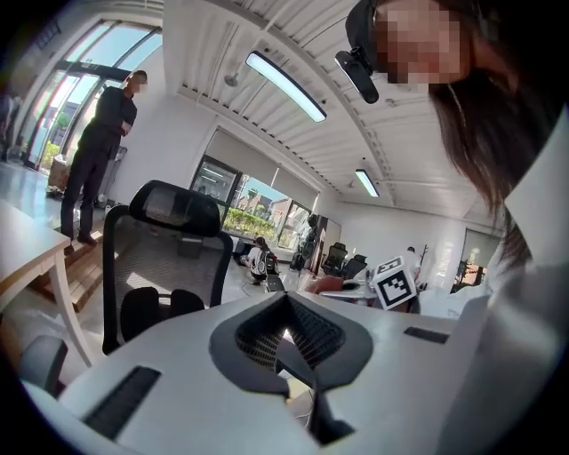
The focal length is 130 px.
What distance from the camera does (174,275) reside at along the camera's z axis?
17.02 inches

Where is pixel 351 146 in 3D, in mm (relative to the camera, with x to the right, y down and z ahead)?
(1305, -1585, 2251)

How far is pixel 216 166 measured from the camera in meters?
2.707

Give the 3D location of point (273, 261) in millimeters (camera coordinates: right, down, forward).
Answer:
(-199, 595, 2213)

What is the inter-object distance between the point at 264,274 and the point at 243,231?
173.0cm

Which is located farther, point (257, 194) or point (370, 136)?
point (257, 194)

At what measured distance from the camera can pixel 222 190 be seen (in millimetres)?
2943

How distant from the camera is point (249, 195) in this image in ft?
10.928

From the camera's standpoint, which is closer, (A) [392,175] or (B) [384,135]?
(B) [384,135]

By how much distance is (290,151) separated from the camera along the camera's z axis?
3299 mm

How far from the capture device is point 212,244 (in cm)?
54.5

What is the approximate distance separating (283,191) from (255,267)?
7.937 ft

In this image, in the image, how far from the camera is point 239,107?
211.6cm

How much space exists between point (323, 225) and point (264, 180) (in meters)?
2.288

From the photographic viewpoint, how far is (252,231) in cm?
358.5

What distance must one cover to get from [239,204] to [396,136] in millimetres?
3496

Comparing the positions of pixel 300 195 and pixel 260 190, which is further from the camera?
pixel 300 195
